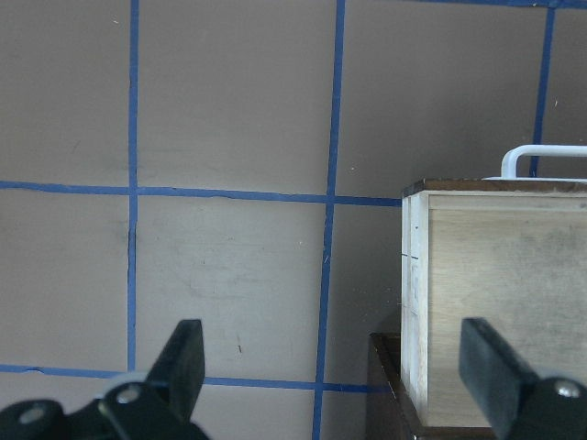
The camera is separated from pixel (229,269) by 52 cm.
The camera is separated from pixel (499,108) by 50 cm.
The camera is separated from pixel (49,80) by 50 cm.
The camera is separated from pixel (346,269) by 52 cm.
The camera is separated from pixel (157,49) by 50 cm.
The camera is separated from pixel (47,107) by 51 cm.
